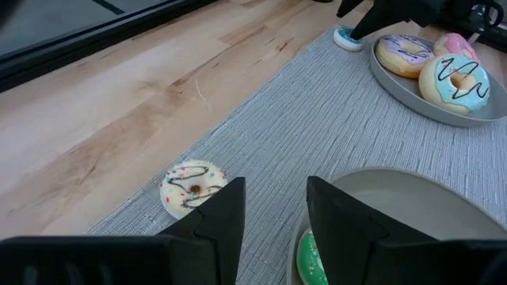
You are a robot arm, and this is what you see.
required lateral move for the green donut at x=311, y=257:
right
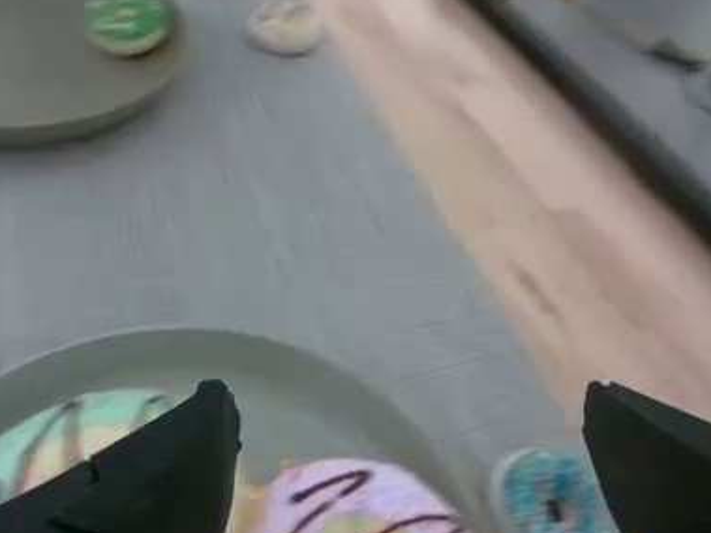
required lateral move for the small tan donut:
left
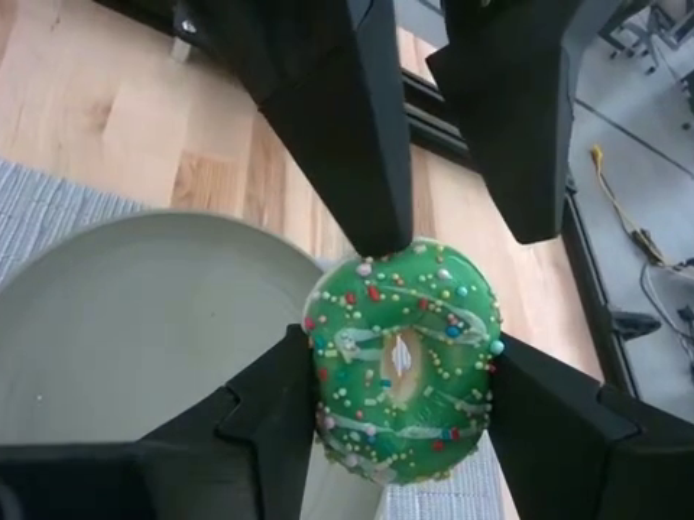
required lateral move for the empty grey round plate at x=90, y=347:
left
